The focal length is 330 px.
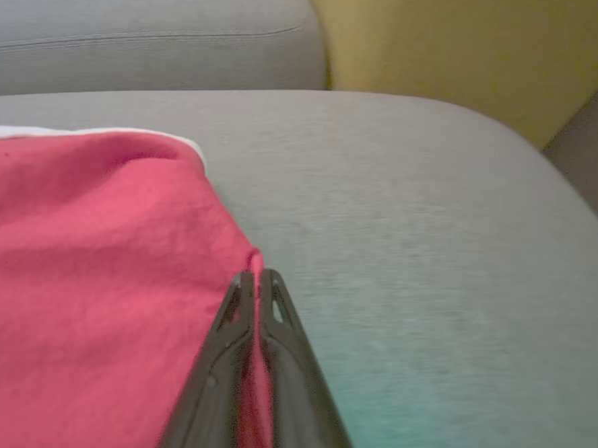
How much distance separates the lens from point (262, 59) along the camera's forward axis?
398mm

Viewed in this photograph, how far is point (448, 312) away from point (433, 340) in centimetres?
1.7

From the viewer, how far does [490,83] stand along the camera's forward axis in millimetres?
396

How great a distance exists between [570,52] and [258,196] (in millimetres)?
397

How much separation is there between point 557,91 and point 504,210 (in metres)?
0.317

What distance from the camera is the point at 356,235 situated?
0.172m

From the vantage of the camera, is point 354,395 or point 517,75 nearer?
point 354,395

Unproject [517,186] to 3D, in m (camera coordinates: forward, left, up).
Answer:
(0.215, -0.128, 0.021)

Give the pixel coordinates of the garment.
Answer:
[10,282]

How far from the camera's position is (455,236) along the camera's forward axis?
7.18 inches

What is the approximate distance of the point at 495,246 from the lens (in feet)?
0.600

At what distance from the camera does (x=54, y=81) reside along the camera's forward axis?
1.069 ft

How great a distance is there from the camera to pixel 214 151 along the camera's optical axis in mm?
196

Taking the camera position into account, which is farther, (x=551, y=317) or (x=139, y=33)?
(x=139, y=33)

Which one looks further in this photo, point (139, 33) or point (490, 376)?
point (139, 33)

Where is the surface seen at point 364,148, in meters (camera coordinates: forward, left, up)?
(0.216, -0.039, 0.045)

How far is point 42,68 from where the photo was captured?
0.310 m

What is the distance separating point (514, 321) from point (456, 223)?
5.5 cm
